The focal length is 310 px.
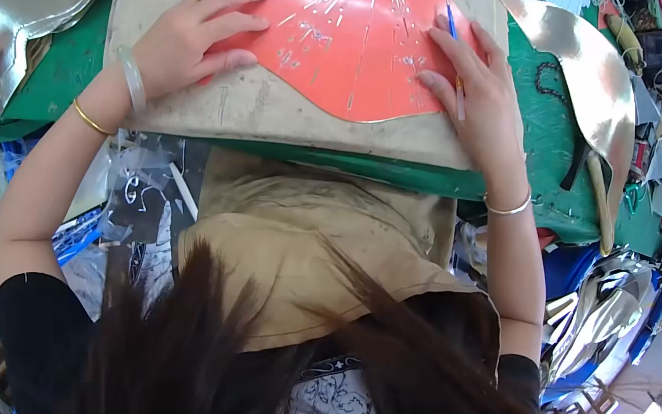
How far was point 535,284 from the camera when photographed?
278 millimetres

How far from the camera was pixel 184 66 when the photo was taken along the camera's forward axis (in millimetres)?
201

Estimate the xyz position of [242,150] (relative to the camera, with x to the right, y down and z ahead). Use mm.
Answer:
(-114, -74, 378)

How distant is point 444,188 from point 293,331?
0.836 ft

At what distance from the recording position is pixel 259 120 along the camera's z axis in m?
0.261

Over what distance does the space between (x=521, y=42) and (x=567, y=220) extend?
0.856 ft

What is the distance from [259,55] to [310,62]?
0.046 meters

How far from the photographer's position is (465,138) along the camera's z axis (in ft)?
0.861

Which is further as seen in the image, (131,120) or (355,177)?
(355,177)

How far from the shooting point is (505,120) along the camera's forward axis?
9.18 inches

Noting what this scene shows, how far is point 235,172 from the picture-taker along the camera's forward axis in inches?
15.55

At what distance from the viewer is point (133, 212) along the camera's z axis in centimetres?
95.4

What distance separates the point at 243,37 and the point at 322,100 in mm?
92

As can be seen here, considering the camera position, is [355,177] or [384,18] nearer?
[384,18]

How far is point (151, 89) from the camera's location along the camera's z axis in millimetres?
206

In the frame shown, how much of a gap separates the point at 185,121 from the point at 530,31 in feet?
1.355

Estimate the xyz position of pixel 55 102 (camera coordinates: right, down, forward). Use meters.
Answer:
(-0.328, -0.129, 0.237)

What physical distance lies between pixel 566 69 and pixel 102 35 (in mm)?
572

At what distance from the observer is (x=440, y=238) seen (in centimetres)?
41.8

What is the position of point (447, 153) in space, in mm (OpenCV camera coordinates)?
(120, -54, 291)
